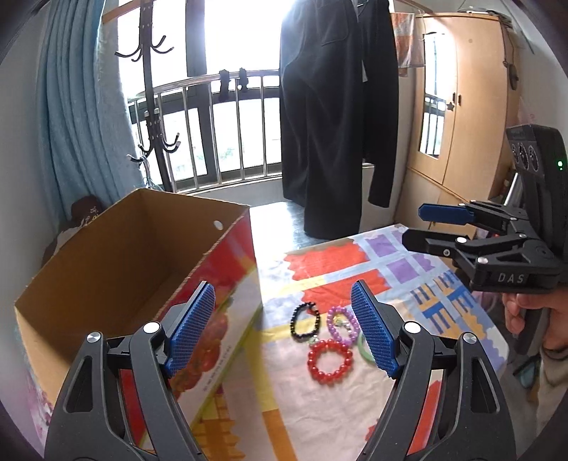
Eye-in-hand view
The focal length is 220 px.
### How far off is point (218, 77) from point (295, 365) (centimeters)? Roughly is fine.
111 cm

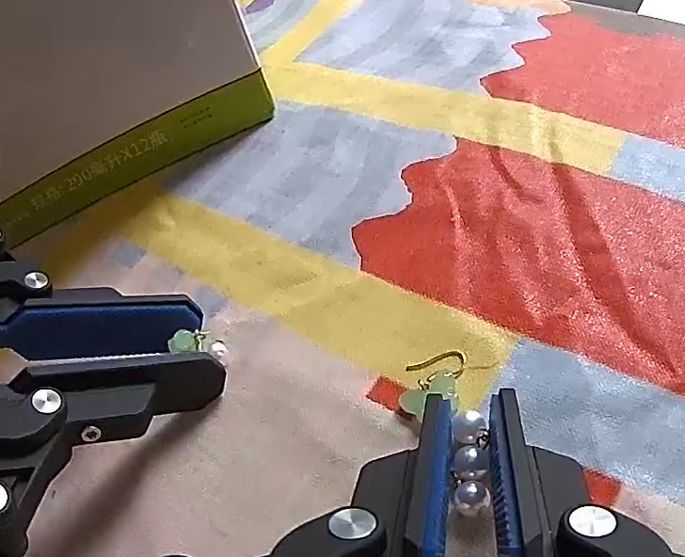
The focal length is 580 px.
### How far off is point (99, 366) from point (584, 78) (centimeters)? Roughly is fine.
19 cm

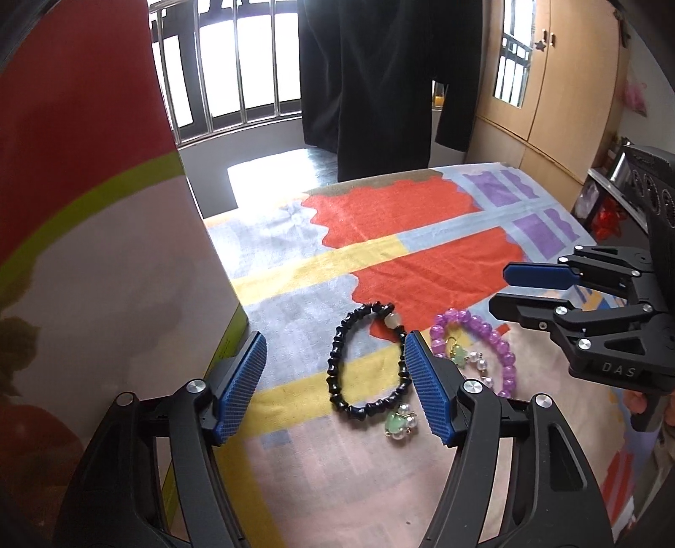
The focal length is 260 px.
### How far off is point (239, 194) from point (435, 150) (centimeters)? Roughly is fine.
102 cm

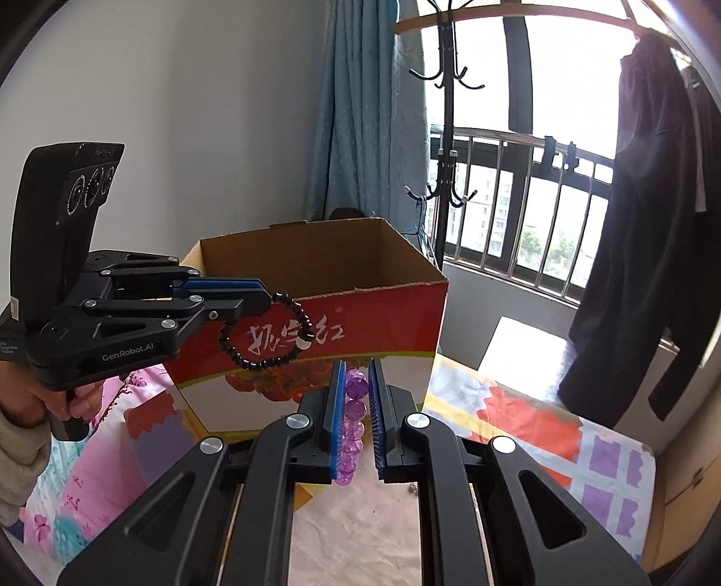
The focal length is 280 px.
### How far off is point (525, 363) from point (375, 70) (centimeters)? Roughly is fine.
118 cm

